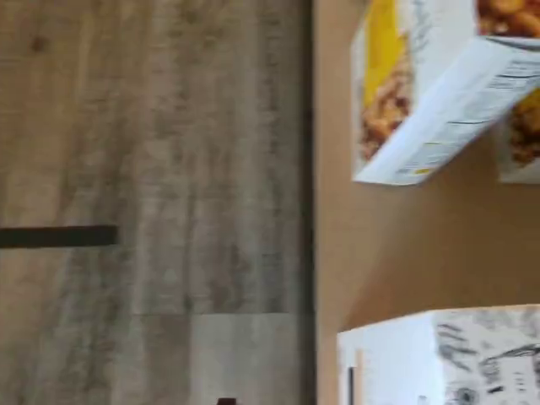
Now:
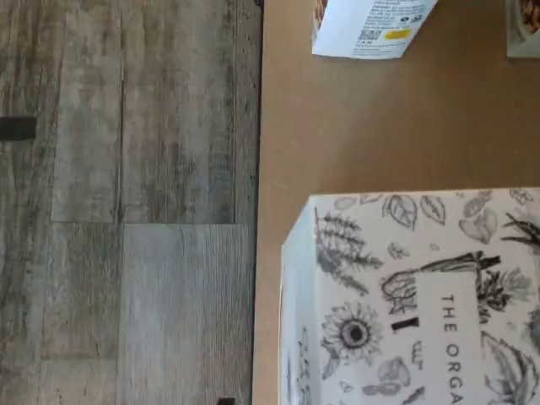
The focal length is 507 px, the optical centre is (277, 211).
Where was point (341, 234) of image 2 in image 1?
[452, 334]
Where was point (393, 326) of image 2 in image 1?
[489, 392]
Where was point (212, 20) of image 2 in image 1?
[261, 147]
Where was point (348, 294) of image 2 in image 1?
[459, 373]
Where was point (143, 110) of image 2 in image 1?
[207, 219]
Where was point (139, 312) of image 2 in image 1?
[206, 393]
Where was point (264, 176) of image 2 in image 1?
[321, 277]
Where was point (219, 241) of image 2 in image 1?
[272, 329]
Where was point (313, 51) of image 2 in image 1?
[353, 179]
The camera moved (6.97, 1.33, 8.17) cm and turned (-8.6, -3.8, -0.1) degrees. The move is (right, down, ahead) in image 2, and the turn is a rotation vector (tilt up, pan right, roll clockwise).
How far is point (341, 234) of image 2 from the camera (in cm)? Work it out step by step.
Same point in image 1: (452, 334)
Lens distortion: small
With the camera's turn undone = (452, 334) rotated by (8.6, 3.8, 0.1) degrees = (486, 258)
Shift in x = 486 - 341 = 145 px
Pixels from centre = 486 - 277 = 209 px
Depth = (focal length · move right - pixels from centre · move ahead) / shift = (507 · 6.97 - 209 · 8.17) / 145 = (3533.79 - 1707.53) / 145 = 1826.26 / 145 = 12.6 cm
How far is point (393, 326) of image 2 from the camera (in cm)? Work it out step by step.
Same point in image 1: (489, 392)
Lens distortion: small
With the camera's turn undone = (489, 392) rotated by (8.6, 3.8, 0.1) degrees = (520, 314)
Shift in x = 520 - 393 = 127 px
Pixels from centre = 520 - 277 = 243 px
Depth = (focal length · move right - pixels from centre · move ahead) / shift = (507 · 6.97 - 243 · 8.17) / 127 = (3533.79 - 1985.31) / 127 = 1548.48 / 127 = 12.2 cm
